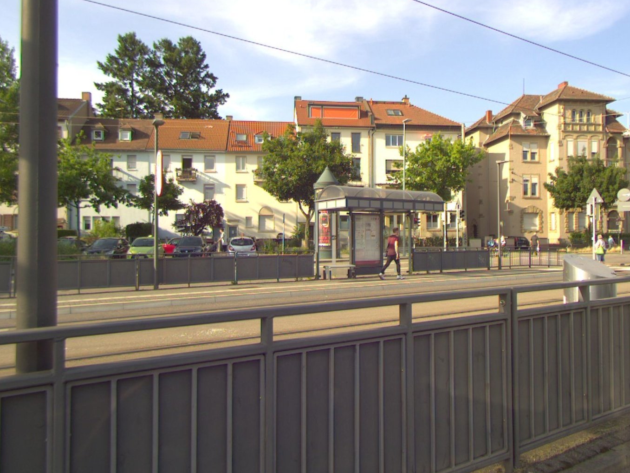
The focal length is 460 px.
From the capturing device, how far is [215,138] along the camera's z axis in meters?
48.6

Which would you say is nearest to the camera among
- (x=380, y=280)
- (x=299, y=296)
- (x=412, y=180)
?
(x=299, y=296)

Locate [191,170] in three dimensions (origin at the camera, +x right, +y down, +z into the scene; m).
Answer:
(-12.91, -6.57, 47.43)

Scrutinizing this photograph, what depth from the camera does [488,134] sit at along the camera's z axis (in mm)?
54733

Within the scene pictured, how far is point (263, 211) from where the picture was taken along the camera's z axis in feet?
159

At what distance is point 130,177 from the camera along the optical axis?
46780mm

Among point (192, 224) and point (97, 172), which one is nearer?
point (97, 172)

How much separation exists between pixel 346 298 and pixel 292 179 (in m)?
27.1

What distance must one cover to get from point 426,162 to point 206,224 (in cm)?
2300

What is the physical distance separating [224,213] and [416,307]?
132ft

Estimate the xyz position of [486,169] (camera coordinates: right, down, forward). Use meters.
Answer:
(21.04, -7.85, 55.72)

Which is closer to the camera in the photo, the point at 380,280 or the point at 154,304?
the point at 154,304

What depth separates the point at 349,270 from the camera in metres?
16.0

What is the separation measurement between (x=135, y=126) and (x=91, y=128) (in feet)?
14.2

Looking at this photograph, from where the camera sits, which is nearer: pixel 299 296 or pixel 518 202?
pixel 299 296

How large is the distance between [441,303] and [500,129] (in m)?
47.6

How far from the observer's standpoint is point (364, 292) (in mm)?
11899

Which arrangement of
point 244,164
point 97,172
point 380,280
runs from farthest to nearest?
point 244,164 > point 97,172 > point 380,280

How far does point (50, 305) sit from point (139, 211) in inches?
1580

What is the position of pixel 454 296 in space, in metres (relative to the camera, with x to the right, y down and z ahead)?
(3.41, 1.41, 11.21)

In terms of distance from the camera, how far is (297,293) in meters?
11.8

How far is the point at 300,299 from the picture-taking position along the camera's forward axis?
1085cm

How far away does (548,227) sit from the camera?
168 ft
